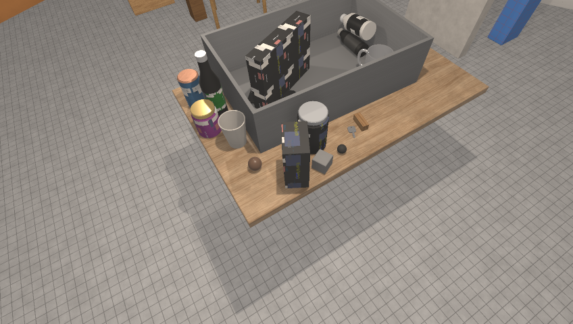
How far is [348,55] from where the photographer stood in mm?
1134

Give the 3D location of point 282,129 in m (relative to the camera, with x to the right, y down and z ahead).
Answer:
(-0.009, -0.080, 0.737)

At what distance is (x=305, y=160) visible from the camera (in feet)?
2.354

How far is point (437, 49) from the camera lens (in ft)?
7.107

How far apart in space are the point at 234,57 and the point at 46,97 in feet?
5.776

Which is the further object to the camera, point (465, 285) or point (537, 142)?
point (537, 142)

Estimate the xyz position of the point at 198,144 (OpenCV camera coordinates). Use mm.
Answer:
(-519, -105, 1774)

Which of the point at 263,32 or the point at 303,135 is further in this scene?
the point at 263,32

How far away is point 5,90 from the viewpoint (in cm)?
212.6

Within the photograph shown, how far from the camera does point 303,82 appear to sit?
1061 millimetres

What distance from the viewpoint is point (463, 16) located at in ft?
6.327

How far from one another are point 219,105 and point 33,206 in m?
1.363

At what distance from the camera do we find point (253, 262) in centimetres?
137.0

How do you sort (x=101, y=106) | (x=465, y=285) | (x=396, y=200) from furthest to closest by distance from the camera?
(x=101, y=106) > (x=396, y=200) > (x=465, y=285)

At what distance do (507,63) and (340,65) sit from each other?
1646 millimetres

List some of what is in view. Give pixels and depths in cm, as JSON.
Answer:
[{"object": "jar", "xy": [315, 123], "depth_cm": 77.7}, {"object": "bottle", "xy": [352, 42], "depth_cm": 110.7}]

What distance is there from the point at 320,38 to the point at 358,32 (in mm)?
191

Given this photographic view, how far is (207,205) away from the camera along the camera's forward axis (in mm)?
1544
